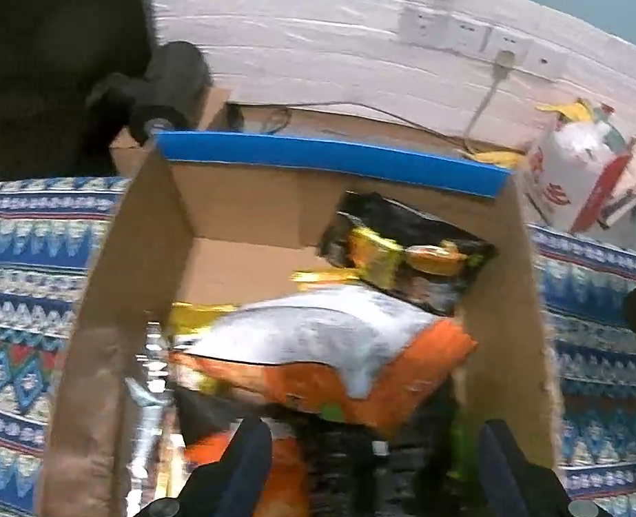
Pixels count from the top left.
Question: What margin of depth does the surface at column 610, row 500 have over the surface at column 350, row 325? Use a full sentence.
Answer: Taking the surface at column 350, row 325 as the reference, the surface at column 610, row 500 is farther away by 2.2 inches.

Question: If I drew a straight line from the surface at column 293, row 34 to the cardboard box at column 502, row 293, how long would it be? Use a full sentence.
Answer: In the real scene, the surface at column 293, row 34 and the cardboard box at column 502, row 293 are separated by 29.0 inches, point to point.

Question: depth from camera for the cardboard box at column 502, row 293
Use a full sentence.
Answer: From the look of it, the cardboard box at column 502, row 293 is 9.1 inches from the camera.

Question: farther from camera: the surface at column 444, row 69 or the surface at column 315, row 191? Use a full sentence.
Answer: Out of the surface at column 444, row 69 and the surface at column 315, row 191, the one further from the camera is the surface at column 444, row 69.

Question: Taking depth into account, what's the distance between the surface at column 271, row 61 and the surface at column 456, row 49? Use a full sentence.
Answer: Taking depth into account, the surface at column 271, row 61 and the surface at column 456, row 49 are 14.9 inches apart.

